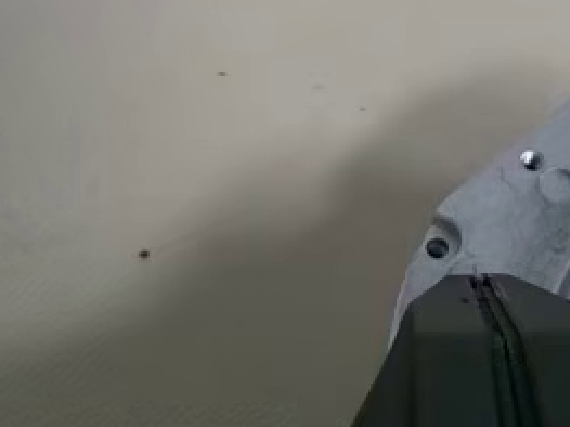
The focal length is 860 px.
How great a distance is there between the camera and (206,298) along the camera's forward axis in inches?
4.88

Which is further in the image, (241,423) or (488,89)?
(488,89)

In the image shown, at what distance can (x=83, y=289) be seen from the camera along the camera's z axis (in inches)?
4.72

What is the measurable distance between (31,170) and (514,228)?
2.65 inches

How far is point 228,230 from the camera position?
129mm

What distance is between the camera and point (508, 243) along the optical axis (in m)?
0.10

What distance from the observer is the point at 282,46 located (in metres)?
0.15

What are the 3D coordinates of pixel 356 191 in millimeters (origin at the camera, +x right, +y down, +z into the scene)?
(12, -3, 138)

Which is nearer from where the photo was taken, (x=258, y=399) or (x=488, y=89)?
(x=258, y=399)

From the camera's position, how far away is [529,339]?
0.07m

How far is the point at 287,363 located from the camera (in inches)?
4.80

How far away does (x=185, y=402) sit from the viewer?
11.7cm

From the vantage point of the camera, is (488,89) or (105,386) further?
(488,89)

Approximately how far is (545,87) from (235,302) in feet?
0.25

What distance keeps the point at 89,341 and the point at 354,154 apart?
0.05m

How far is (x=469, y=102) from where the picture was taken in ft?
0.50

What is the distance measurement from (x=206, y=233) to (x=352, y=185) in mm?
25

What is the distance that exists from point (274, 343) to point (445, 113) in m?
0.05

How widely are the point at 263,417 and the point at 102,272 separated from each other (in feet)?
0.10

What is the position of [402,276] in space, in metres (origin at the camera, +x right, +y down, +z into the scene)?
(0.018, 0.010, 0.132)

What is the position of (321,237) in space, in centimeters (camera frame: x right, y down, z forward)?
(0.6, 0.4, 13.2)
